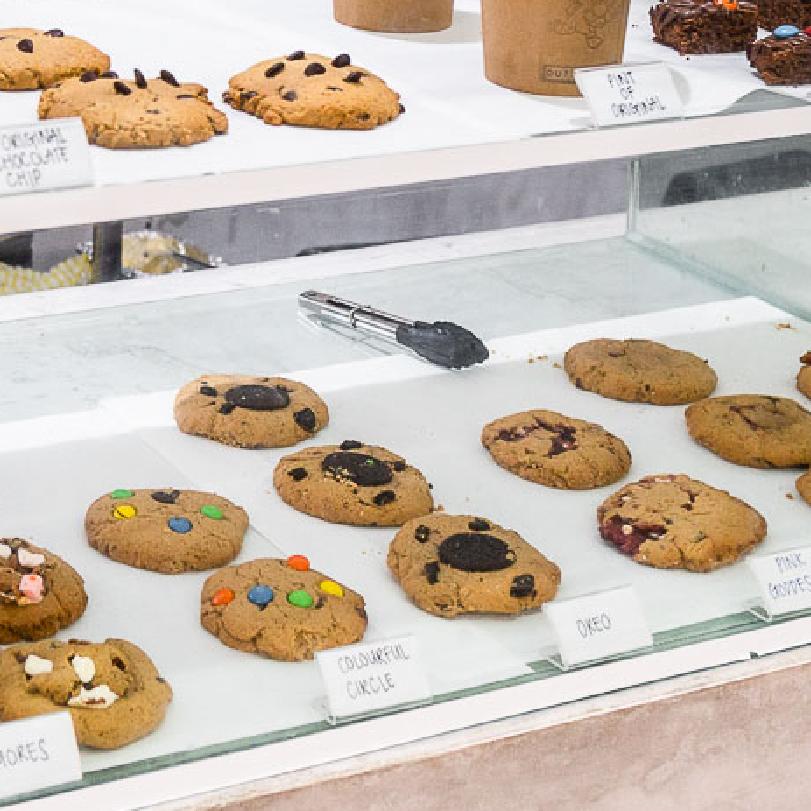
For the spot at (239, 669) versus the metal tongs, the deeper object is the metal tongs.
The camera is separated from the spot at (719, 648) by 1.26 m.
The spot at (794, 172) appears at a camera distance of 1.78 m.
